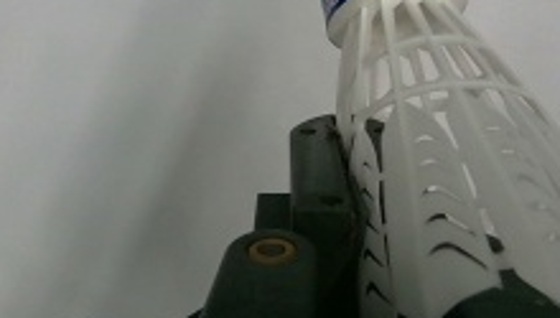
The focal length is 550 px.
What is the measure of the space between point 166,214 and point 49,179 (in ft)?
0.177

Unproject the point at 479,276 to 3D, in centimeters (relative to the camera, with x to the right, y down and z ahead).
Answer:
(2.5, 1.5, 7.0)

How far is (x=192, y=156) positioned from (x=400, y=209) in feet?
0.565

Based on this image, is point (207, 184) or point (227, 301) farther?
point (207, 184)

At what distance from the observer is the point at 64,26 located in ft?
0.799

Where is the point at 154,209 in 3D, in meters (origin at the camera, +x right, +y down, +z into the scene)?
(-0.054, 0.022, 0.240)

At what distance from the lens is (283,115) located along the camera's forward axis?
0.783ft

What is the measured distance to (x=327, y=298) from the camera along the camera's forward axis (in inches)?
3.17

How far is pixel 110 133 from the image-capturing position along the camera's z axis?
0.794 ft

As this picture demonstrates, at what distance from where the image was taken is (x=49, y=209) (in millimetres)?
242

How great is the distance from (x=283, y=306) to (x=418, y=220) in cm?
2.3

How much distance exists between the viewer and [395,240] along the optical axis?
0.251ft

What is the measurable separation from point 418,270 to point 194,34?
19.1 centimetres

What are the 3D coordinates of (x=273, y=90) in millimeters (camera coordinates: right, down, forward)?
(-3, -30, 239)

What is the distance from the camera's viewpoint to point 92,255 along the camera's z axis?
24.1 centimetres

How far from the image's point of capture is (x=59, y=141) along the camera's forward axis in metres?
0.243

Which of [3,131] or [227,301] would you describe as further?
[3,131]

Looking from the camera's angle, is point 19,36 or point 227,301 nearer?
point 227,301

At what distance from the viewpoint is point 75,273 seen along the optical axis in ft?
0.792

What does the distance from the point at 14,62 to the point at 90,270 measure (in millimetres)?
98

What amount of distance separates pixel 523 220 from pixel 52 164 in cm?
21.5
